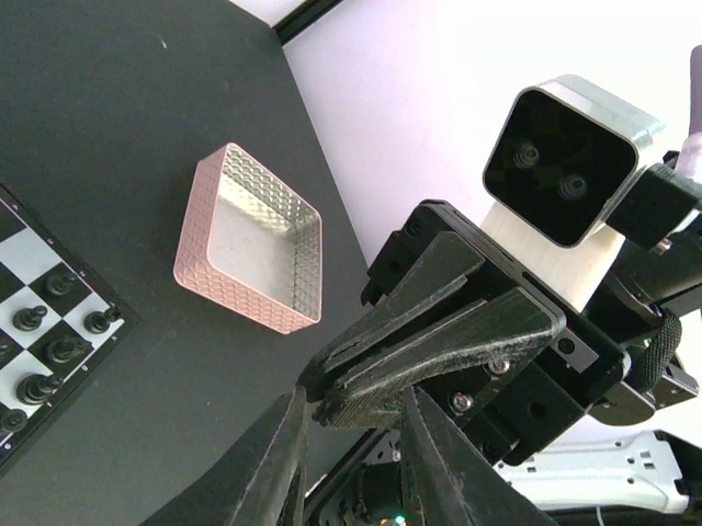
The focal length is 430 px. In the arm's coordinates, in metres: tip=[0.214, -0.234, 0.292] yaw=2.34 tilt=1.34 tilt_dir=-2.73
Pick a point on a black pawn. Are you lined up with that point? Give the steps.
Black pawn: at (27, 318)
Going straight down, the gripper lands: left of the image
Gap right in the image ≈ -0.008 m (as if seen from straight overhead; perspective puts the point's pixel right of the landing spot)
Gap up in the image ≈ 0.114 m
Image right, in the arm's axes = (cos(yaw), sin(yaw)) = (cos(2.34), sin(2.34)) = (-0.696, 0.718)
Image up, in the arm's axes = (-sin(yaw), cos(yaw)) = (-0.718, -0.696)
Move = gap right × image right + gap up × image up = -0.008 × (-0.696, 0.718) + 0.114 × (-0.718, -0.696) = (-0.076, -0.085) m
Goal = tip + move = (0.214, -0.234) + (-0.076, -0.085) = (0.138, -0.319) m
Distance to move = √((-0.076)² + (-0.085)²) = 0.114 m
Lined up (within 0.02 m)? 0.114 ≥ 0.02, so no
